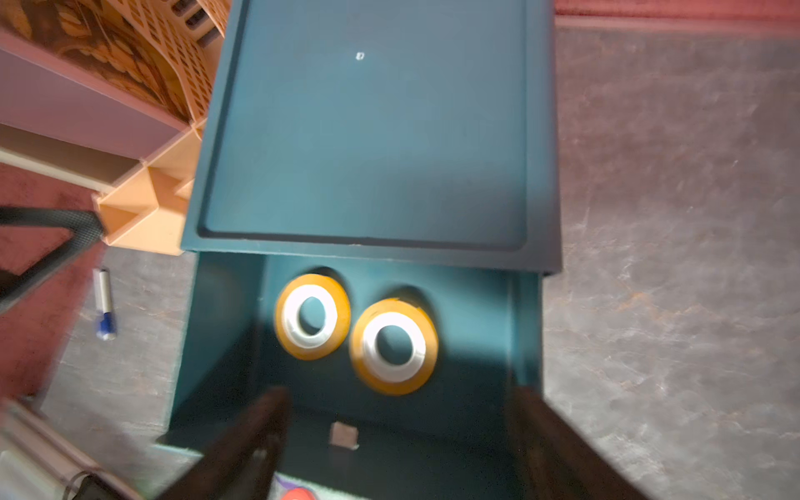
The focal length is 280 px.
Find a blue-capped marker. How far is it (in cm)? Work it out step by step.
Pixel: (106, 328)
Endpoints: (103, 268), (106, 340)
Span in the image = √((106 − 103)² + (340 − 268)²) = 72 px
Real span ≈ 11.0 cm
Depth = focal length × real span / span in the image = 280 × 11.0 / 72 = 42.8 cm
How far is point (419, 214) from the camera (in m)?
0.12
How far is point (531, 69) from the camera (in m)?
0.12
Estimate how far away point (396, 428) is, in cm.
17.6
